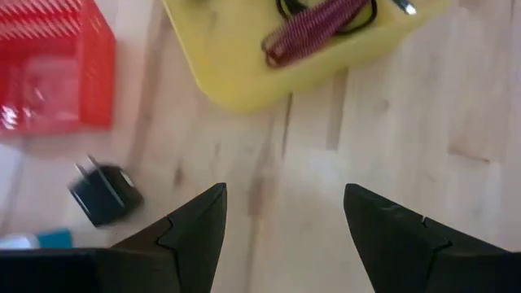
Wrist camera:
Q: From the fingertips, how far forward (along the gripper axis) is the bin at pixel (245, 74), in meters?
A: 0.150 m
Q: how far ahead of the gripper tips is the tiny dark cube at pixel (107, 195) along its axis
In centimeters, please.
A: 7.6 cm
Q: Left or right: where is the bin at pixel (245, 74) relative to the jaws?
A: left
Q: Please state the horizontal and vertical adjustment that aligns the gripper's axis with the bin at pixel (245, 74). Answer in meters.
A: left by 0.026 m / up by 0.037 m
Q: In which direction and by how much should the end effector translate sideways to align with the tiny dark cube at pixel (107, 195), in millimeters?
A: left by 127 mm
